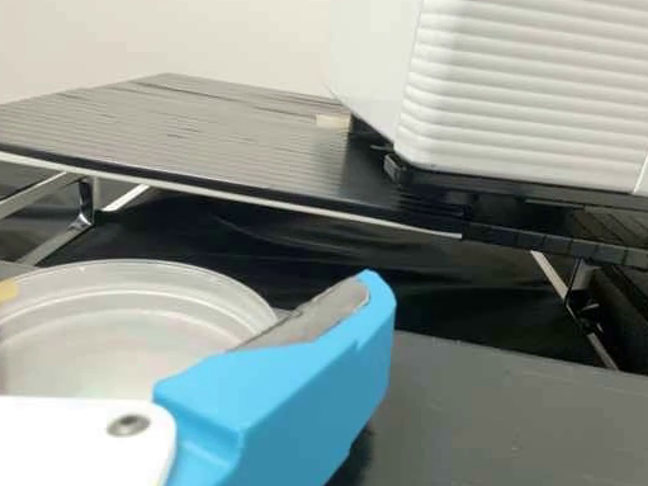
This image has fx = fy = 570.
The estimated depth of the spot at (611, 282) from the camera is 624 millimetres.
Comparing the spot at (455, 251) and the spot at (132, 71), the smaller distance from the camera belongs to the spot at (455, 251).
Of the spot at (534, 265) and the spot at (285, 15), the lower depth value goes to the spot at (534, 265).
